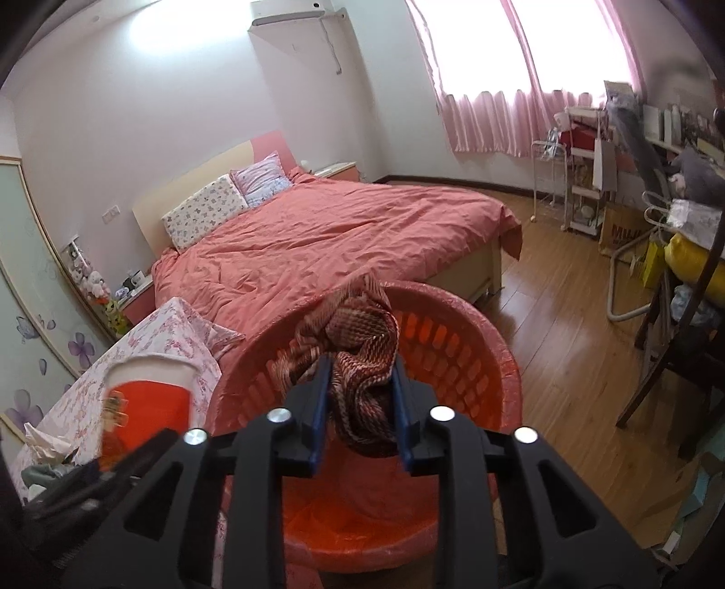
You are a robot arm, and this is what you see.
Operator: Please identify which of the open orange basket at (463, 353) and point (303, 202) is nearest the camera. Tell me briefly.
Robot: Going with the open orange basket at (463, 353).
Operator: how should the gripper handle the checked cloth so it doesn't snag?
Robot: Keep a firm pinch on the bunched fabric and lift it straight up, clear of the basket's slotted sides.
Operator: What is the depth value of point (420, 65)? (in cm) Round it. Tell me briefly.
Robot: Close to 186 centimeters.
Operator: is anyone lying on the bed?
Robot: no, nobody's on it
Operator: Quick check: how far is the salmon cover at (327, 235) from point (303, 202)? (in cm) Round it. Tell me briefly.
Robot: Approximately 68 centimeters.
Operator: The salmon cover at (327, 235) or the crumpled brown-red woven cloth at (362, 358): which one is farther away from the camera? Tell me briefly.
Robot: The salmon cover is further.
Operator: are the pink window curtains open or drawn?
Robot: drawn
